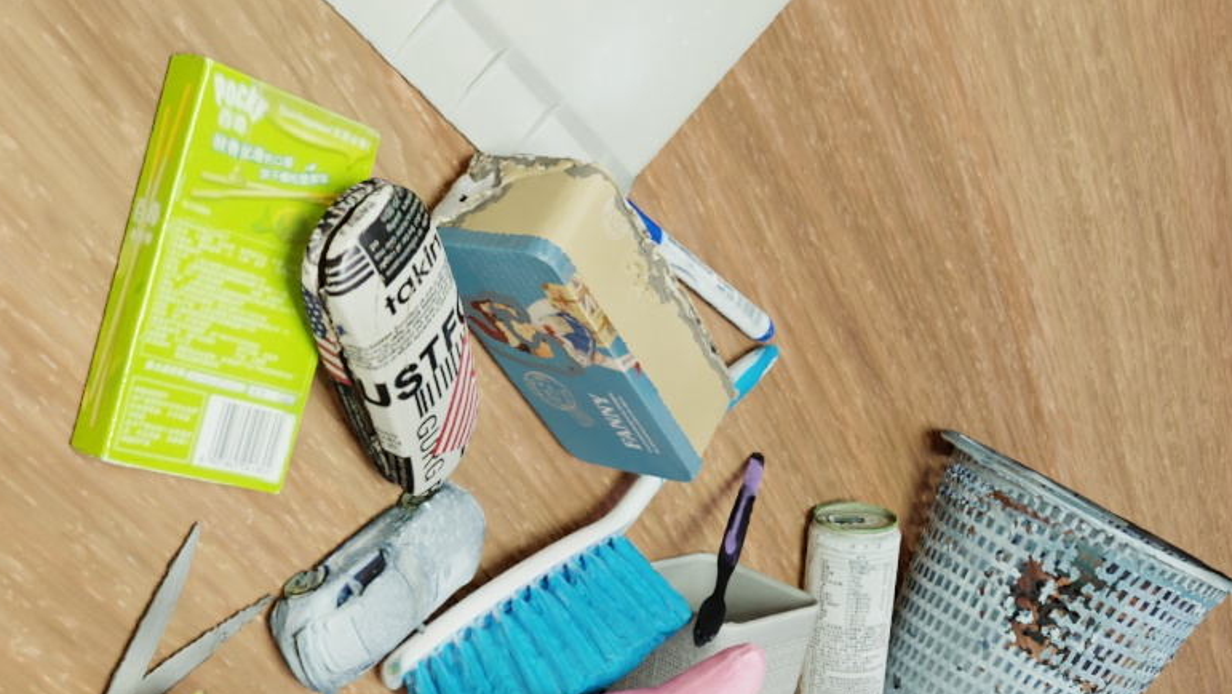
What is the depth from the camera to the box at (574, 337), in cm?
69.1
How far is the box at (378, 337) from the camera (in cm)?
62.0
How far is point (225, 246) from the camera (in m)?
0.568
